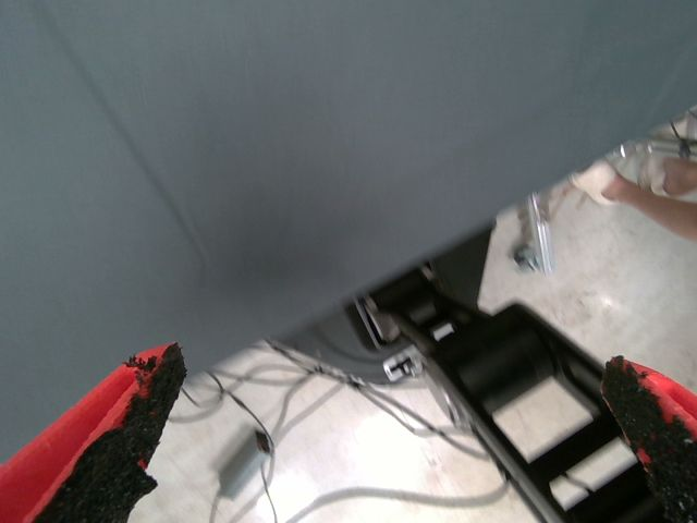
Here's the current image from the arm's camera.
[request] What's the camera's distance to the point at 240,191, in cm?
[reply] About 25.2 cm
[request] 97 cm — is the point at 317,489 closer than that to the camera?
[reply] No
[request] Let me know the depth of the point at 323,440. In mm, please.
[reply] About 1460 mm
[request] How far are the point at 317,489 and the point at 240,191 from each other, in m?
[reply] About 1.545 m
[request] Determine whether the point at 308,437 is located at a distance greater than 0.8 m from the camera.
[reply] Yes
